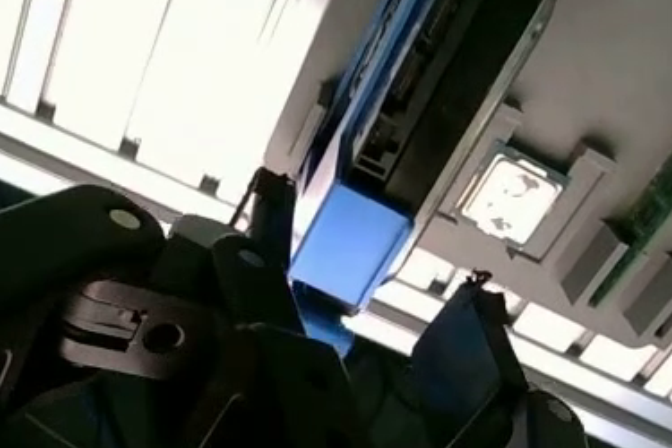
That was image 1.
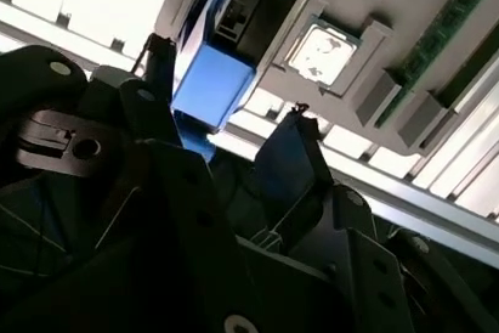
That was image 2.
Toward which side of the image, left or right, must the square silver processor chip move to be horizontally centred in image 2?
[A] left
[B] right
A
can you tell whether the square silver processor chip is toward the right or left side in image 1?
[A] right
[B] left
A
